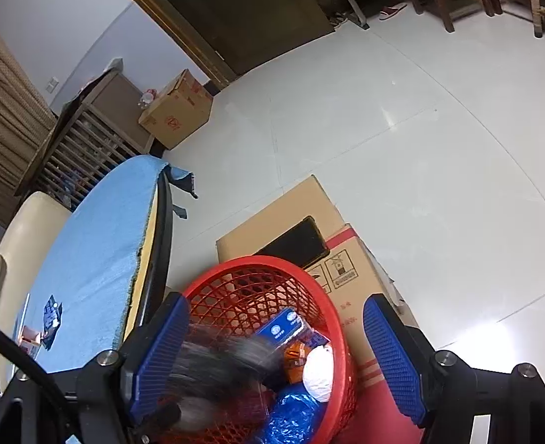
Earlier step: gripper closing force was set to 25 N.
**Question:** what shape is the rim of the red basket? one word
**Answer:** Round

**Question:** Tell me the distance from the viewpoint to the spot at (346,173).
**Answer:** 110.2 cm from the camera.

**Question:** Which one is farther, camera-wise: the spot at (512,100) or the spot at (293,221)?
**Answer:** It would be the spot at (512,100).

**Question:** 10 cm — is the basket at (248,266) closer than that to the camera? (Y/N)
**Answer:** N

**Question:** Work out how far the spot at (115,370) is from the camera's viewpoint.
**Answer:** Looks like 7.2 cm.

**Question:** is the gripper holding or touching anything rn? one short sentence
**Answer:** I can't see anything held between the blue fingers, though a blurry patch hides part of the view.

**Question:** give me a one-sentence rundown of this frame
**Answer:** A gripper with blue ribbed fingers is over a red plastic basket of assorted packaged items, with a cardboard box beside it on a pale tiled floor.

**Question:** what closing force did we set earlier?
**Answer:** The closing force was set to 25 N.

